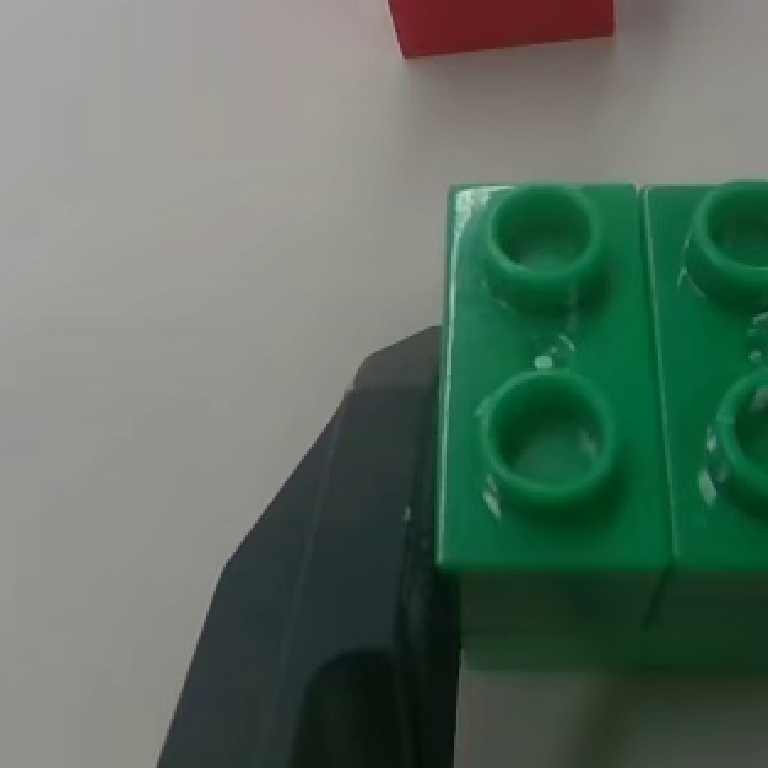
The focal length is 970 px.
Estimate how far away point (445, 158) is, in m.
0.135
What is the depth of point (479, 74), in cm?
14.1
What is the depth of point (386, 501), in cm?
6.5
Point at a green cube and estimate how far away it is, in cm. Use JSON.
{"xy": [550, 523], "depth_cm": 6.7}
